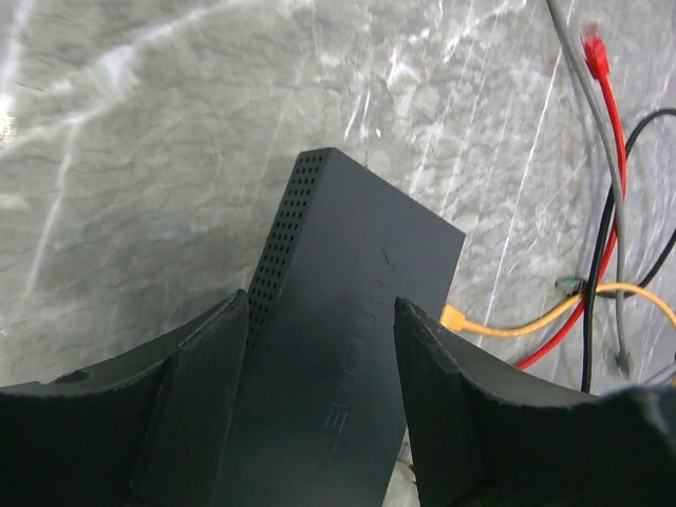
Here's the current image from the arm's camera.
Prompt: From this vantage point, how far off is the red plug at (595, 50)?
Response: 12.7 inches

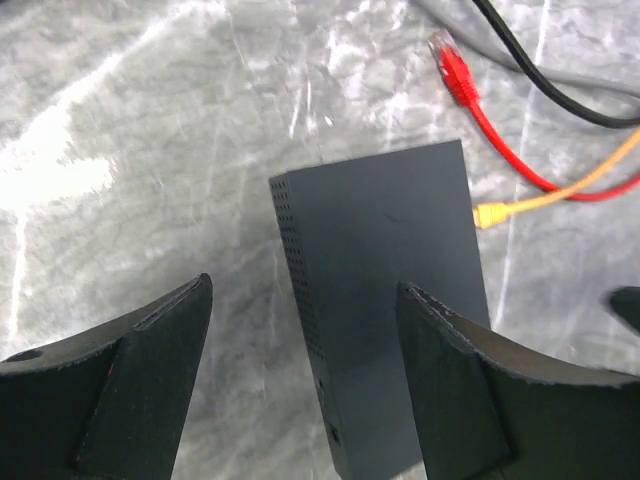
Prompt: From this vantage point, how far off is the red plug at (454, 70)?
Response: 8.6 inches

